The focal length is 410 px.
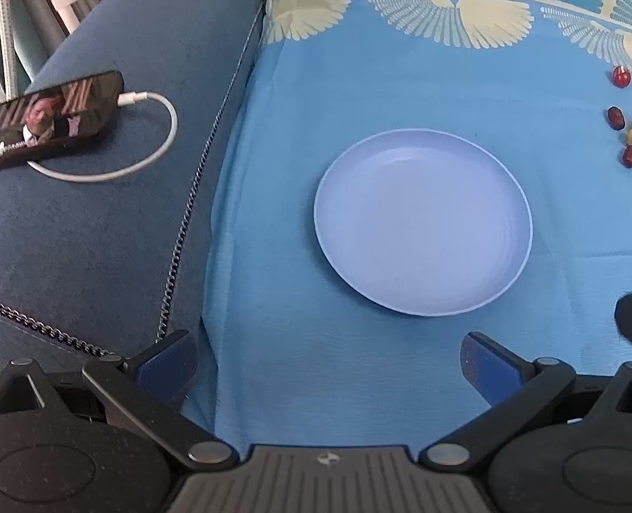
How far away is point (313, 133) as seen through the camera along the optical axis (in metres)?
0.432

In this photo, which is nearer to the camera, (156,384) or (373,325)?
(156,384)

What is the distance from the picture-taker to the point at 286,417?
0.976 ft

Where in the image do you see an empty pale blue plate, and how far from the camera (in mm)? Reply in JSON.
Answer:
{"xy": [423, 222], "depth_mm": 363}

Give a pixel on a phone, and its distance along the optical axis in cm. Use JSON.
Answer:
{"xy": [37, 124], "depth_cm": 24.1}

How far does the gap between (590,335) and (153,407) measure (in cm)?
35.4

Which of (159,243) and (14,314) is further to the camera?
(159,243)

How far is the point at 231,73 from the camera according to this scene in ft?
1.432

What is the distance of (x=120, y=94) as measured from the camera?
257 millimetres

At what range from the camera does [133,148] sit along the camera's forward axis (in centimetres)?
27.2

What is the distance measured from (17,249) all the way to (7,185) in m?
0.057

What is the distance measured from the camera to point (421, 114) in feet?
1.428

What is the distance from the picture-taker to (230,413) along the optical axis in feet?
0.964

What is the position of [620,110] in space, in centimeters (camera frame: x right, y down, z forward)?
(41.6, -19.5, 40.9)

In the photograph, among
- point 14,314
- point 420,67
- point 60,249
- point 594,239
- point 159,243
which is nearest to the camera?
point 14,314

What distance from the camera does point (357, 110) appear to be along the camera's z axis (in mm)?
445

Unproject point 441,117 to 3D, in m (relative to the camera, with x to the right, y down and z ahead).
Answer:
(0.144, -0.160, 0.431)

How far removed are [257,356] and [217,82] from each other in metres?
0.288

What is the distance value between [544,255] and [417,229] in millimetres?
127
